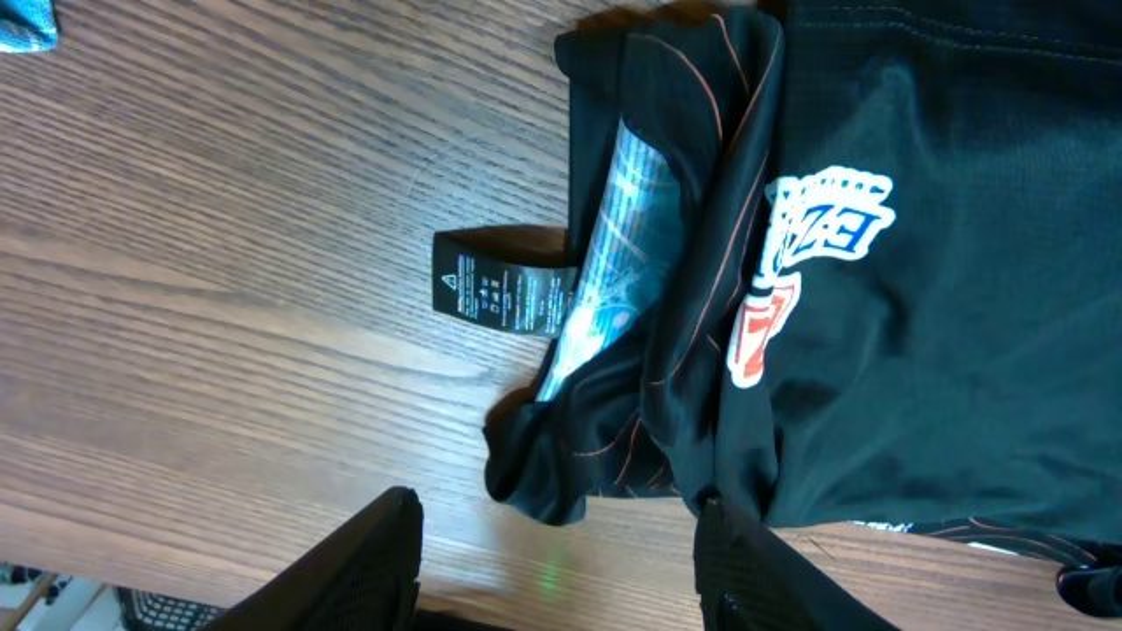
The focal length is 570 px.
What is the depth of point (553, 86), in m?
0.144
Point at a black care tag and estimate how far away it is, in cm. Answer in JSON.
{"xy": [509, 297], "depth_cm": 17.7}
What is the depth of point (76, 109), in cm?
15.5
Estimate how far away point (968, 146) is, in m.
0.123
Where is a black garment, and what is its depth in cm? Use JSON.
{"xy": [930, 409], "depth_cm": 18.0}
